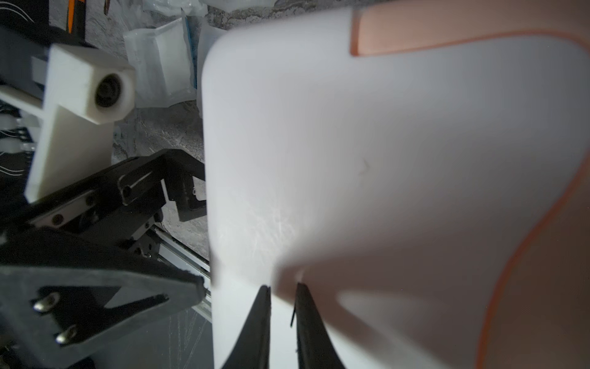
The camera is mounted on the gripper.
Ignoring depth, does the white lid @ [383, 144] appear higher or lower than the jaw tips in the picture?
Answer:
Higher
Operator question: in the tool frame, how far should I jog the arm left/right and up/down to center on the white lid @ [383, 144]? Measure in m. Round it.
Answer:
Right 0.03 m and up 0.07 m
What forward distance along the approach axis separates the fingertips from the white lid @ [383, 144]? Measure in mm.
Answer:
5 mm
